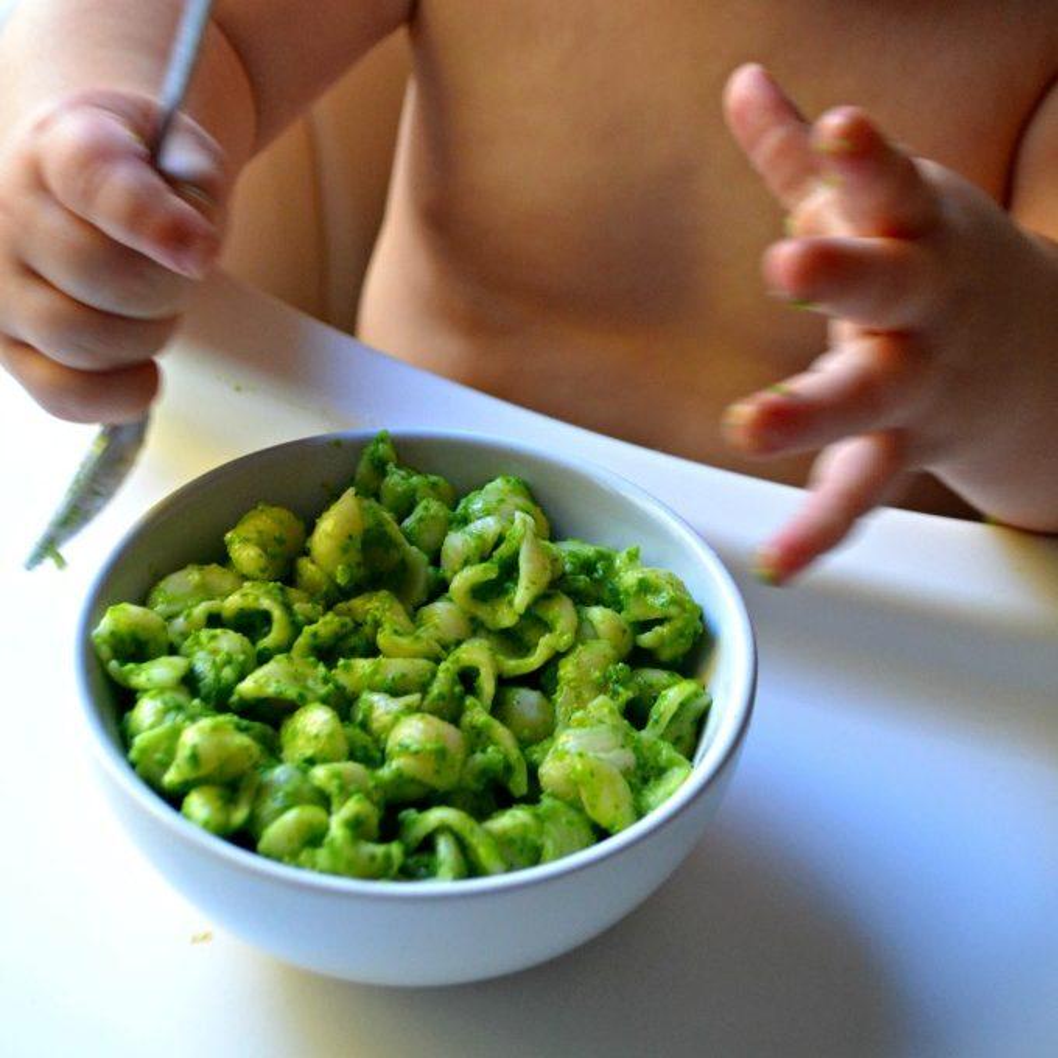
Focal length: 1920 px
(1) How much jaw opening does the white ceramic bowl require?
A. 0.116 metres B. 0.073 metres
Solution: A.
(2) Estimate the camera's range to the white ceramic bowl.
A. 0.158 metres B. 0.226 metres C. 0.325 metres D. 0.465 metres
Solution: C.
